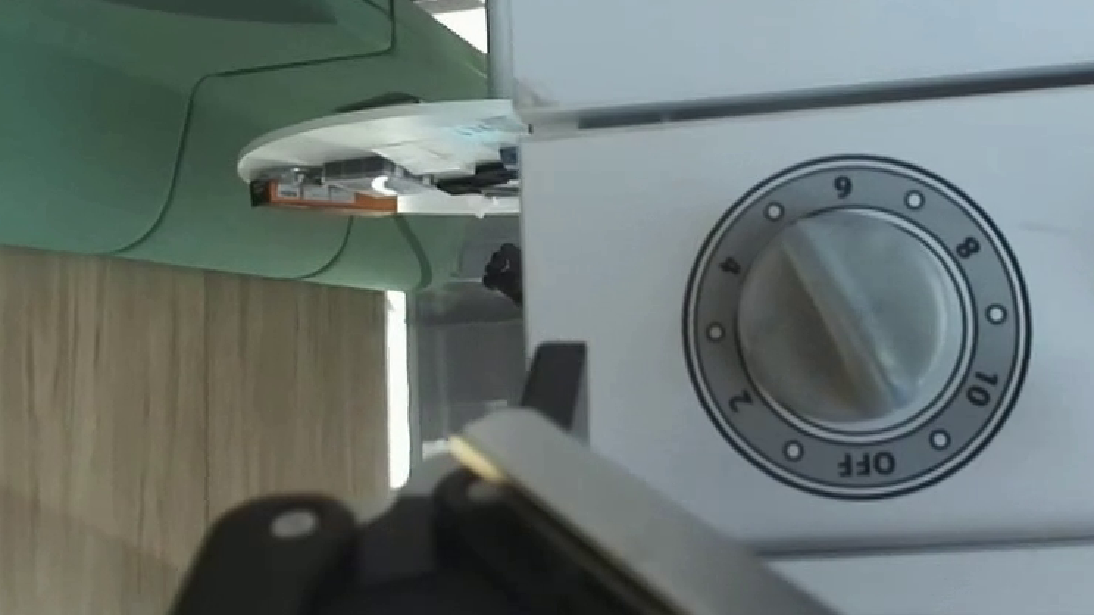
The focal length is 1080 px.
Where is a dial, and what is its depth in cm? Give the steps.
Pixel: (852, 293)
Opposite edges: (684, 327), (1027, 327)
Size in the image = 1027 - 684 = 343 px
Real size: about 5.9 cm
Depth = focal length * real size / size in the image = 1080 * 5.9 / 343 = 18.6 cm
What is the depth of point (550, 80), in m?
0.199
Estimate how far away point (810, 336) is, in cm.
18.4
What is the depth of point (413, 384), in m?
3.394
